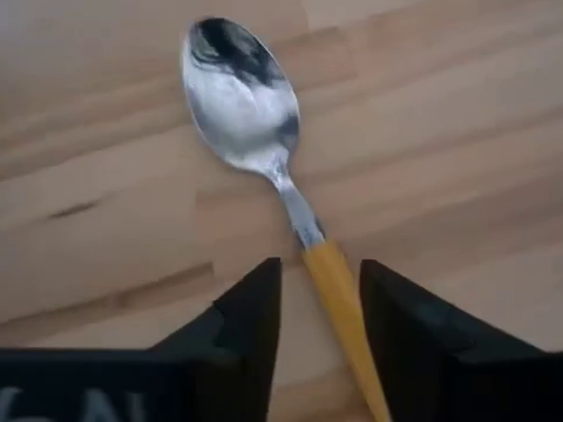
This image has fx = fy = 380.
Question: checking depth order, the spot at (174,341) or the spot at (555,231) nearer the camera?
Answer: the spot at (174,341)

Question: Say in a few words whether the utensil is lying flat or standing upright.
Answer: Lying flat

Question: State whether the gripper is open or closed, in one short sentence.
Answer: The gripper is open.

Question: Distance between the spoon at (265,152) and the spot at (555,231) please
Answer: 127 mm

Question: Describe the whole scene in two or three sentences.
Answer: A metal spoon with a yellow-orange handle rests on a light wooden surface with visible grain. The dark fingers of a gripper reach in from the bottom of the view, one on each side of the handle.

